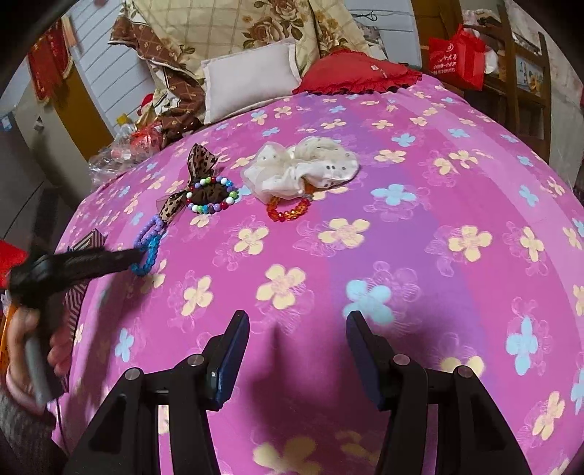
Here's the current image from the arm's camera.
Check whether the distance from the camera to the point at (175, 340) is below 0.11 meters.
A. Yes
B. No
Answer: B
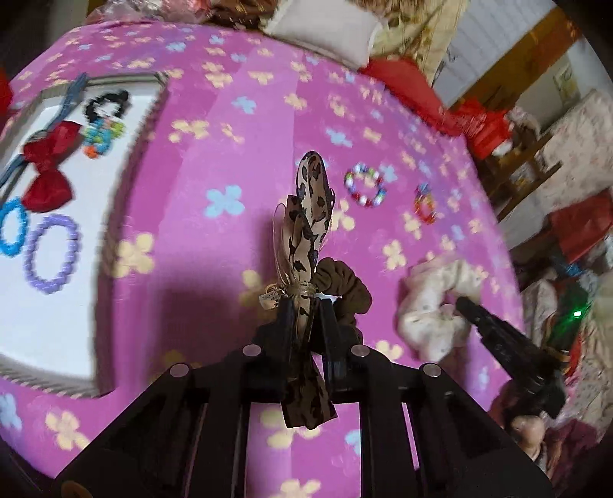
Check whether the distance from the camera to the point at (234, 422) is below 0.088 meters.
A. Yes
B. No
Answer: A
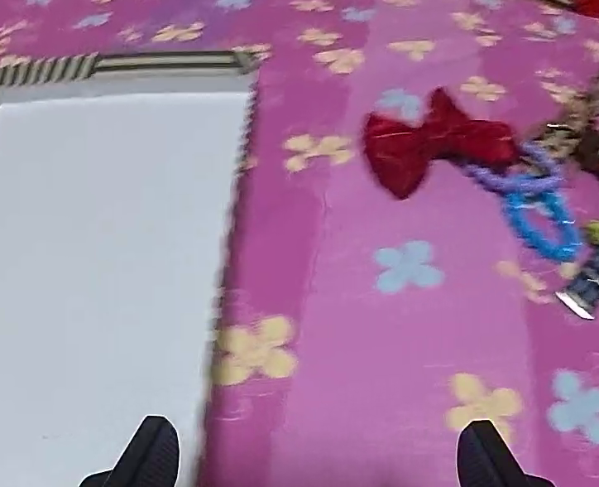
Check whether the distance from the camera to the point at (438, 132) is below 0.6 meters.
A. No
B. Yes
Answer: B
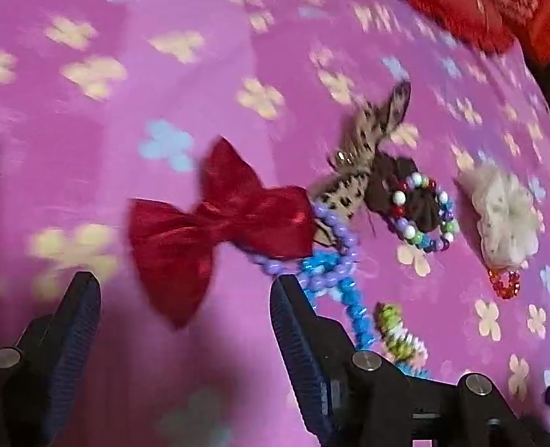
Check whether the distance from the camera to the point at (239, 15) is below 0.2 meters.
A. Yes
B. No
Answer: B
